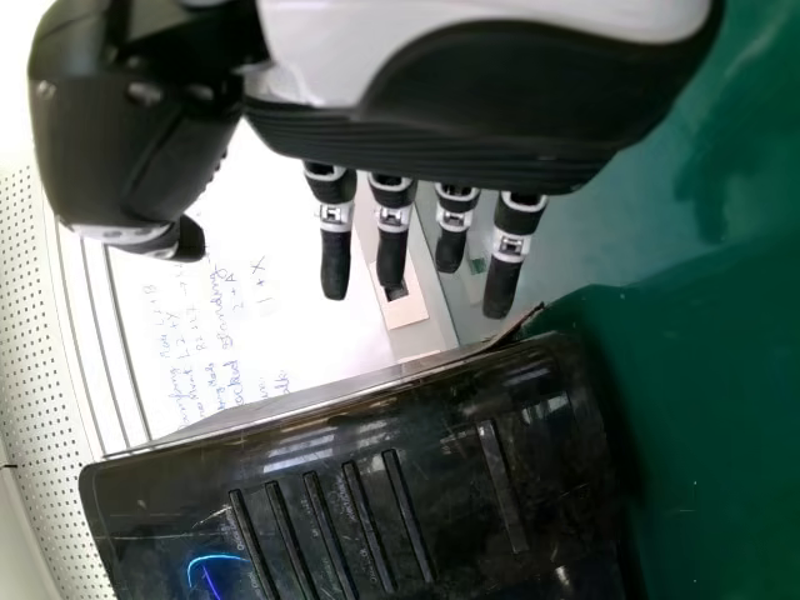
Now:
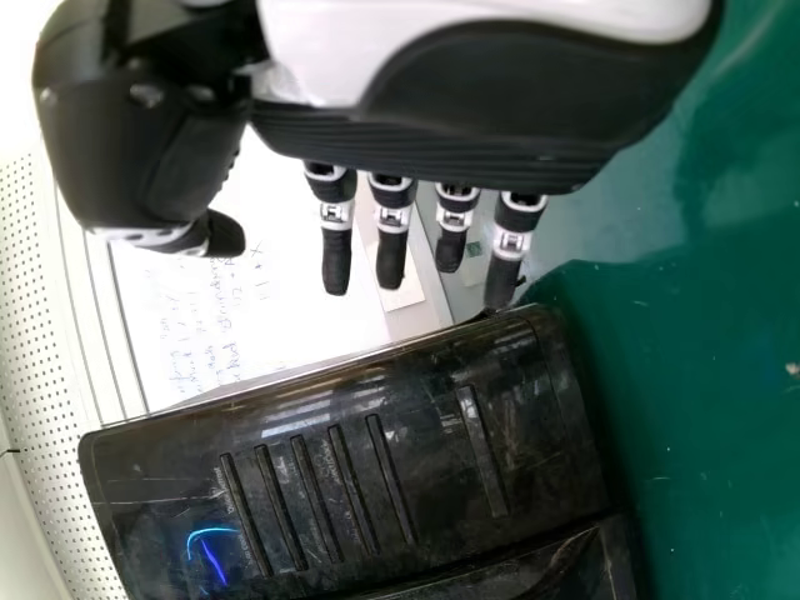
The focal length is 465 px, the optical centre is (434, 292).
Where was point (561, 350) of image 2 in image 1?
[583, 380]
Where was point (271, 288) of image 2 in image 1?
[273, 305]
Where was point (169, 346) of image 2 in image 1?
[169, 364]
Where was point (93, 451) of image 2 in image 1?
[94, 483]
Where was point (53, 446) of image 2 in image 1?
[51, 463]
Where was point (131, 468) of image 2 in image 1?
[136, 503]
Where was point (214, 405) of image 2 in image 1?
[222, 439]
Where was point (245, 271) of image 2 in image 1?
[246, 288]
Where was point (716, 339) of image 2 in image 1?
[755, 376]
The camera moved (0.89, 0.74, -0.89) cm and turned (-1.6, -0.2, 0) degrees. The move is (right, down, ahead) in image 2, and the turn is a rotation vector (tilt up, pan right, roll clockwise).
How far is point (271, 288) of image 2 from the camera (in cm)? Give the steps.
Same point in image 1: (273, 305)
Lens distortion: small
Corrected for the turn = (273, 305) rotated by (1.6, 0.2, 0) degrees = (275, 292)
Disparity in x = 275 − 271 = 4 px, too small to triangulate
Depth by eye ≈ 69.3 cm
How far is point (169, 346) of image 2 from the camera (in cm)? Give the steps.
Same point in image 1: (169, 364)
Lens distortion: too large to triangulate
Depth by eye ≈ 65.6 cm
